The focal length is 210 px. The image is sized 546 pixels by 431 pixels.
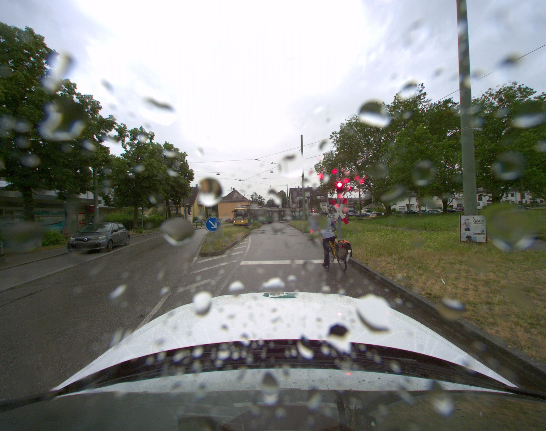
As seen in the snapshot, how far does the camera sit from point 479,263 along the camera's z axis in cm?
507

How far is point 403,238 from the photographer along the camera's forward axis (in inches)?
302

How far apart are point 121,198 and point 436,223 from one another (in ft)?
90.4

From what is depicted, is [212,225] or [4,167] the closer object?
[212,225]

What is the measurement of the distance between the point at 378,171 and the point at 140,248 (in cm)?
2896

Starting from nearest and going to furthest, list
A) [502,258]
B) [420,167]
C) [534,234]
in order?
[502,258] < [534,234] < [420,167]

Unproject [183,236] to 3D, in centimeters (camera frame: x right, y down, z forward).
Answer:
(-365, 87, 855)

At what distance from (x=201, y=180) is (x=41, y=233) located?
35.4 ft

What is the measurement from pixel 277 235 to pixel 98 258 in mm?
10030

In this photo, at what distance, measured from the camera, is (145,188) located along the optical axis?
2173cm

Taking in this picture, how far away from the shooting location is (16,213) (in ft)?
56.7

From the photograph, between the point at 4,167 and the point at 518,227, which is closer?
the point at 518,227

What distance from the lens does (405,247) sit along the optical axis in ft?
21.1

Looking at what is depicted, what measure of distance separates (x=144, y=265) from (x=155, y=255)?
6.41 feet

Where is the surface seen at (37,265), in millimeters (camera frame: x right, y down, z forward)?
(-8880, 1881, 8016)

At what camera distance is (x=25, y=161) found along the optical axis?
12.2 meters

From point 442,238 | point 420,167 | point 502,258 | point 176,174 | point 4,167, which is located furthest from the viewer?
point 176,174

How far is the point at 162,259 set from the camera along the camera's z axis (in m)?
8.25

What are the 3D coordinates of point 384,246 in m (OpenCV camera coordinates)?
(3.63, 1.00, 6.67)

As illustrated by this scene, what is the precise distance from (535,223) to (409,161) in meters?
10.4

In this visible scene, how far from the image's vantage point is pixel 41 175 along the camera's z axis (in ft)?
42.7

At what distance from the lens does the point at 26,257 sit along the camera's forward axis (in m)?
9.62

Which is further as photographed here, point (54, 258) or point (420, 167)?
point (420, 167)
